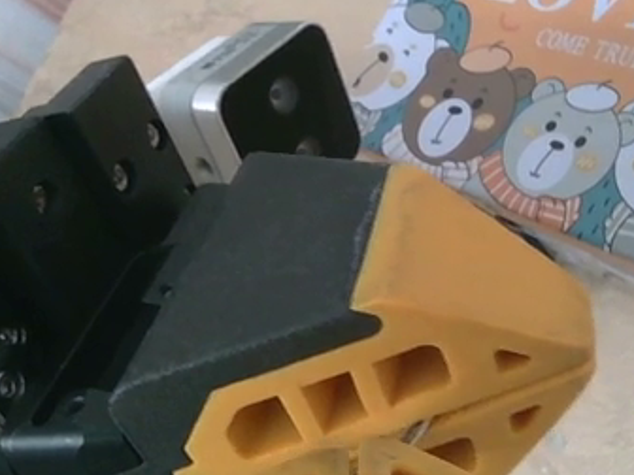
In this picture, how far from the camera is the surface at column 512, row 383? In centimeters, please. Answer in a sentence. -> The range from the camera to the surface at column 512, row 383 is 10.0 centimeters.
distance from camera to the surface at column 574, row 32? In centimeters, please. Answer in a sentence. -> The surface at column 574, row 32 appears at a camera distance of 27.1 centimeters.
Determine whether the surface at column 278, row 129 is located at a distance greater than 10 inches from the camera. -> no
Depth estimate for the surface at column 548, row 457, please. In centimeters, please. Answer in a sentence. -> Relative to the camera, the surface at column 548, row 457 sits at a depth of 29.7 centimeters.
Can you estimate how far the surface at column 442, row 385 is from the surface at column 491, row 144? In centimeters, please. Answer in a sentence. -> Measured in 3D, the distance from the surface at column 491, row 144 to the surface at column 442, row 385 is 19.2 centimeters.
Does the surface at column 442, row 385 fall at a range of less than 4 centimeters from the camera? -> no
